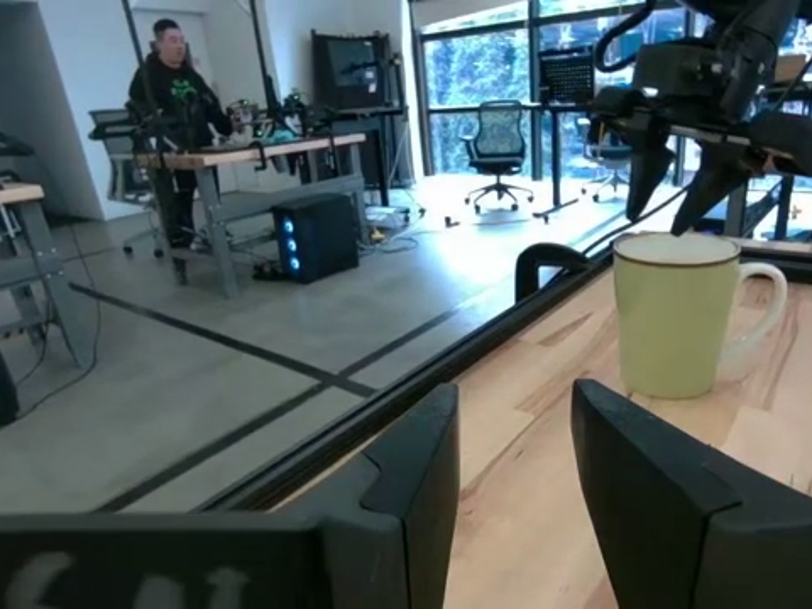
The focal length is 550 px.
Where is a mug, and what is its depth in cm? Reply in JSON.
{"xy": [680, 273], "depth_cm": 39.3}
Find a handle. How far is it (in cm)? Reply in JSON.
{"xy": [748, 340], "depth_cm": 47.9}
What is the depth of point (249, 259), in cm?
366.7
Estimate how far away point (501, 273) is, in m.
3.382
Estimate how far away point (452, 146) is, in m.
5.663
